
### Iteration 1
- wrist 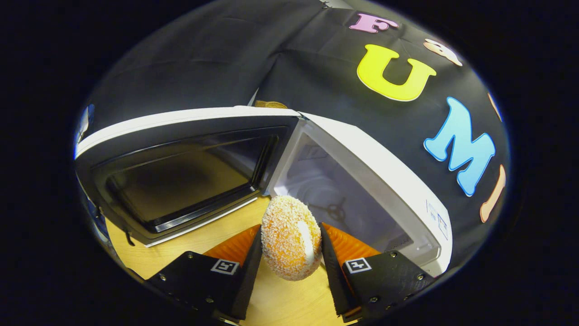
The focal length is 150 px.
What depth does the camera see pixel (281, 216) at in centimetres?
12.3cm

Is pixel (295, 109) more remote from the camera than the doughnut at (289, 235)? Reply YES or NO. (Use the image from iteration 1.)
YES

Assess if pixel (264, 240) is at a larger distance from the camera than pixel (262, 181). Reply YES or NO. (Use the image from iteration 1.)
NO


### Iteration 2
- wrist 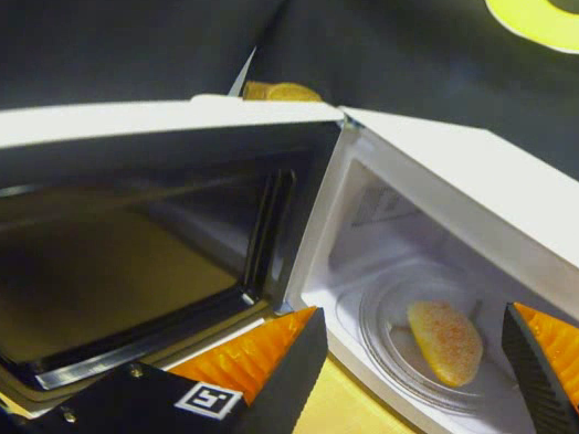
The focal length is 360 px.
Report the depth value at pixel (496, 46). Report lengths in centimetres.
45.7cm

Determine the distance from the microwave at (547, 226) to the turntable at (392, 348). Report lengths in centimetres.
20.3cm

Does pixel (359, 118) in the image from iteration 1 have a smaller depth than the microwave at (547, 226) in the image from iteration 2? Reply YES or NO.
NO

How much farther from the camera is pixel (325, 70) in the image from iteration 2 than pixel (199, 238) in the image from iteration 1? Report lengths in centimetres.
56.0cm

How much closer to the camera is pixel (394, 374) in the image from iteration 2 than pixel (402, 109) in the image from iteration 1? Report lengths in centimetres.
9.0cm

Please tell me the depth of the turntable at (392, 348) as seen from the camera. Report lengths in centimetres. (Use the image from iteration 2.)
30.7cm

